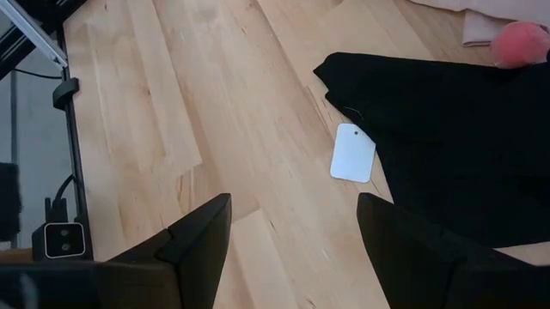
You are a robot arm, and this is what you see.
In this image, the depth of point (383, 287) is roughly 8.9 centimeters.
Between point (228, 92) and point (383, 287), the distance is 28.3 centimeters.
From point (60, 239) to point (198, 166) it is 19.4 centimeters.
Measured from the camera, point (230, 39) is 34.6 centimeters away.
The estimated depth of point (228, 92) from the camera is 33.0 centimeters.
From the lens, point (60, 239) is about 33.8 centimeters away.
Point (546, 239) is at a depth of 19.0 centimeters.
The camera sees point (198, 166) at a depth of 32.5 centimeters.
